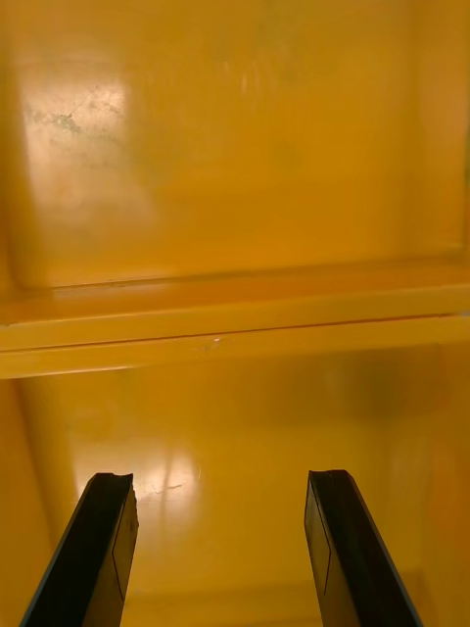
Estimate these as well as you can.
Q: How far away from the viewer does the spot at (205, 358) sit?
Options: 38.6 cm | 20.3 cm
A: 20.3 cm
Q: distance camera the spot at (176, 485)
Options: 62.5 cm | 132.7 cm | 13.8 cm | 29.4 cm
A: 29.4 cm
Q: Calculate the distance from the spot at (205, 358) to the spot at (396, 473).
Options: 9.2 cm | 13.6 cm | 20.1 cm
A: 20.1 cm
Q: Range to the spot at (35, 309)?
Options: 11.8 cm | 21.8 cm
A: 21.8 cm
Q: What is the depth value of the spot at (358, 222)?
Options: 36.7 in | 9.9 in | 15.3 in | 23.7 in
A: 9.9 in
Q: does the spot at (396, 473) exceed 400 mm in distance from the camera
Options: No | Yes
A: No
